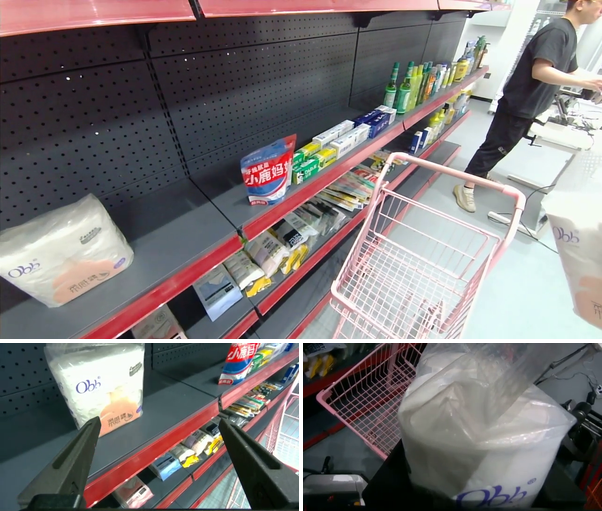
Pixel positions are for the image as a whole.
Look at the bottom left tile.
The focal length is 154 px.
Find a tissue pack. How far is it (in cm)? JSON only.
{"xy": [100, 382], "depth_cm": 26.6}
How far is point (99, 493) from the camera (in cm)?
27.9
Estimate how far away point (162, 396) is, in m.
0.464
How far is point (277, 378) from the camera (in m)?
1.417
